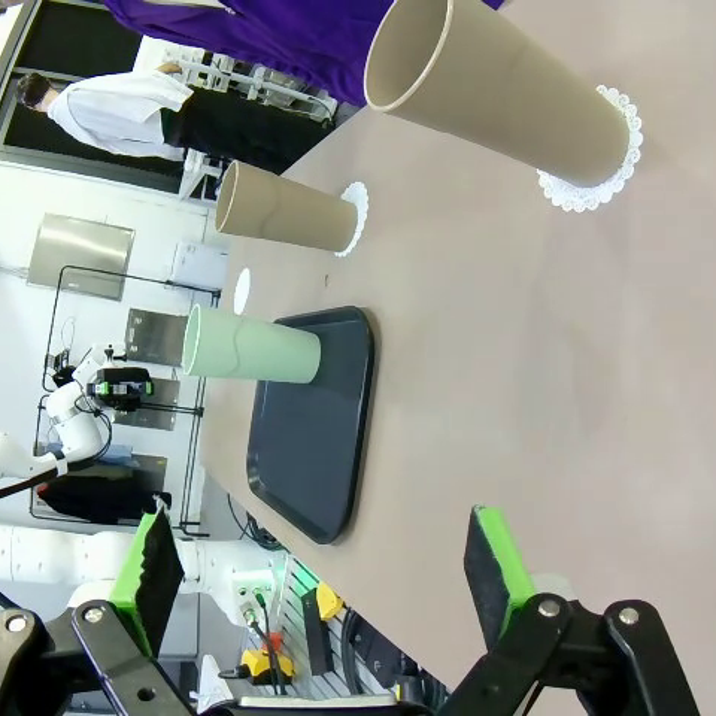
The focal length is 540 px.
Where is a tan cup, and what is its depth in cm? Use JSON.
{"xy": [451, 67], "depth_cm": 22.5}
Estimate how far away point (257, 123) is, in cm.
239.5
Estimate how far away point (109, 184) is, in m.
4.228
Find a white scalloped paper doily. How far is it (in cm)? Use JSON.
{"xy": [570, 197], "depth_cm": 33.1}
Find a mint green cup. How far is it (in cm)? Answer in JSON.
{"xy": [225, 343], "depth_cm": 60.9}
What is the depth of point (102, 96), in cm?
214.1
